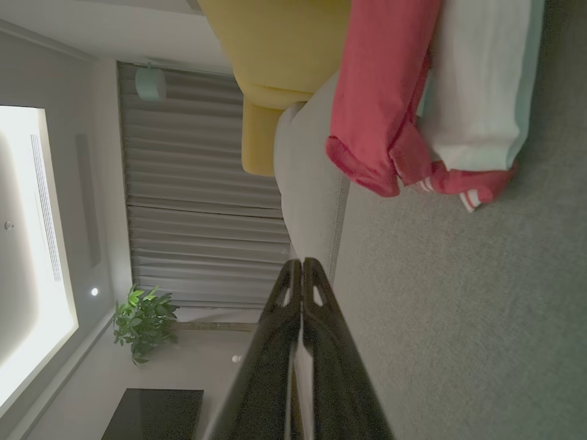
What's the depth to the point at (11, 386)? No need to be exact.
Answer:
89 in
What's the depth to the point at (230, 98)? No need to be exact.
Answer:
136 in
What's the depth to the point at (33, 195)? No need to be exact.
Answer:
105 in
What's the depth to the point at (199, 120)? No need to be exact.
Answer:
137 in
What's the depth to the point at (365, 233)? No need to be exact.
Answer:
12 in
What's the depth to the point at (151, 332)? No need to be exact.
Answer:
123 in
